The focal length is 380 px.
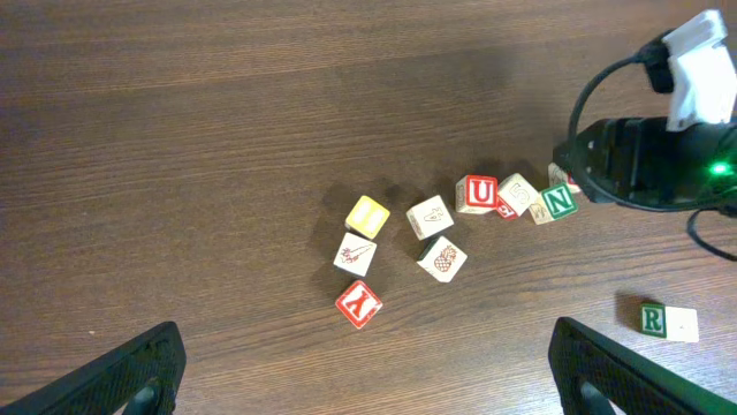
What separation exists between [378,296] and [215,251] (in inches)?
6.25

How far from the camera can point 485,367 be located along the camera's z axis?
1.147 ft

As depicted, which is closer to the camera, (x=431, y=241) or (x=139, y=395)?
(x=139, y=395)

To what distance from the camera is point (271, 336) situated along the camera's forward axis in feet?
1.114

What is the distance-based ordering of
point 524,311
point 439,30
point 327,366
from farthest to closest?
point 439,30 > point 524,311 > point 327,366

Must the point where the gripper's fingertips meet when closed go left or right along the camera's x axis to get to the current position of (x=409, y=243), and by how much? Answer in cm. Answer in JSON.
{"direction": "right", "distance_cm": 3.9}

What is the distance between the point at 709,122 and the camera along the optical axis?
0.256 metres

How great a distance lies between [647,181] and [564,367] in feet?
0.825

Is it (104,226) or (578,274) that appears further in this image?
(578,274)

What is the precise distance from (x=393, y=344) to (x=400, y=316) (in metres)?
0.026

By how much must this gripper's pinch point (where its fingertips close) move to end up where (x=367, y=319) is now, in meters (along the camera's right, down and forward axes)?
(-0.001, 0.062, 0.225)

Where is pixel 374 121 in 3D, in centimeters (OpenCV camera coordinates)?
(0.5, -9.1, 39.1)

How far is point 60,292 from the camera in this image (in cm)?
33.2

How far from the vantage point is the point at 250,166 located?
370 millimetres

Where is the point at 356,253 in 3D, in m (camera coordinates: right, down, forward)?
(-0.012, 0.039, 0.331)

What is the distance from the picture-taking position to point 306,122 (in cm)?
38.5

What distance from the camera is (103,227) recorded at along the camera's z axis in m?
0.346

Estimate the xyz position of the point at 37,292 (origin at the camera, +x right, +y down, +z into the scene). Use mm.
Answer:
(-297, 75, 330)

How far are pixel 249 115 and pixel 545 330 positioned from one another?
0.363m

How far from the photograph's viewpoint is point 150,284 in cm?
34.0

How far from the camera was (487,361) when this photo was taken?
0.351m

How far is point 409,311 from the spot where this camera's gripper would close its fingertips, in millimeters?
269

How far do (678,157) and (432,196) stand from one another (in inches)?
7.75

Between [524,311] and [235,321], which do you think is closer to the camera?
[235,321]

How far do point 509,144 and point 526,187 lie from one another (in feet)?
0.209

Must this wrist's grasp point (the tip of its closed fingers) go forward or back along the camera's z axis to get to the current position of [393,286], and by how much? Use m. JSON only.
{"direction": "forward", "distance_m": 0.263}

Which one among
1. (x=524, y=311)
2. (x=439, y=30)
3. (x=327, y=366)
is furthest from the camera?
(x=439, y=30)
